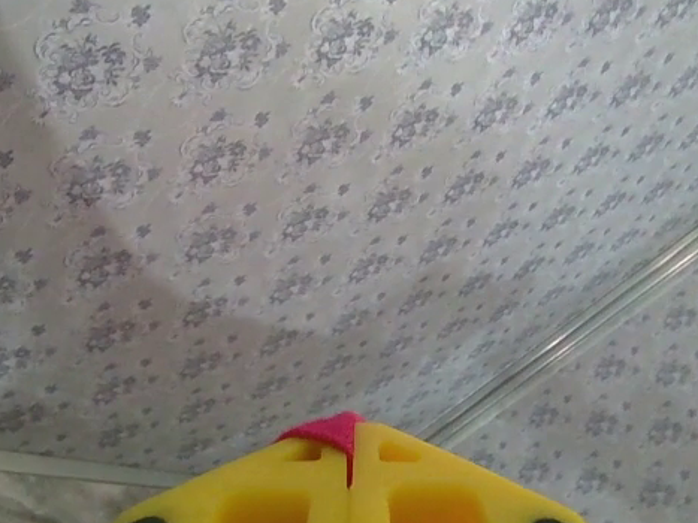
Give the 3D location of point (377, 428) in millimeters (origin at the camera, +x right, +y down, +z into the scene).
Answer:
(4, 25, 88)

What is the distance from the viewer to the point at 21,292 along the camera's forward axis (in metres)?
0.447

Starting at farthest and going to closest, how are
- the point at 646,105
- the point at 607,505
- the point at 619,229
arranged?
1. the point at 607,505
2. the point at 619,229
3. the point at 646,105

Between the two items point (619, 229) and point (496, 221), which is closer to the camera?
point (496, 221)

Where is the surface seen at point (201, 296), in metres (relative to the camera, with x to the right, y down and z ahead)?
(-0.137, 0.032, 0.541)

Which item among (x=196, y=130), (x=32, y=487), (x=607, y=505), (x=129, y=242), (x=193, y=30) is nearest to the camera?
(x=193, y=30)

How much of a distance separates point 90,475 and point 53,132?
0.410m

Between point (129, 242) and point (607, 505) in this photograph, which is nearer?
point (129, 242)

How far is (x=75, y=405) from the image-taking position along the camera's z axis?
57.4 centimetres

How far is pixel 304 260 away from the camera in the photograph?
0.568 m

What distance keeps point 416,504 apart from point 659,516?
0.931 meters

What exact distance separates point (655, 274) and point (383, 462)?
0.976 meters

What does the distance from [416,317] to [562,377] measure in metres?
0.367

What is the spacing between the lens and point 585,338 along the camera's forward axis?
0.959 meters

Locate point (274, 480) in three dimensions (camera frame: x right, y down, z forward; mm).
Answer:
(-9, 27, 72)

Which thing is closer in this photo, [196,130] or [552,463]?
[196,130]

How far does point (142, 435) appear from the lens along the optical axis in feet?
2.165

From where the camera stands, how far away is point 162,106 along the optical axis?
15.32 inches

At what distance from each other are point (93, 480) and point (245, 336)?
22.2 centimetres

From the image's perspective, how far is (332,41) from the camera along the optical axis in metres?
0.411

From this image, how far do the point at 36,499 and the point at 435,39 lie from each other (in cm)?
54.5

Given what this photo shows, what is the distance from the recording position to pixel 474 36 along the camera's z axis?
1.519 feet

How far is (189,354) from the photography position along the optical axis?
1.949 feet
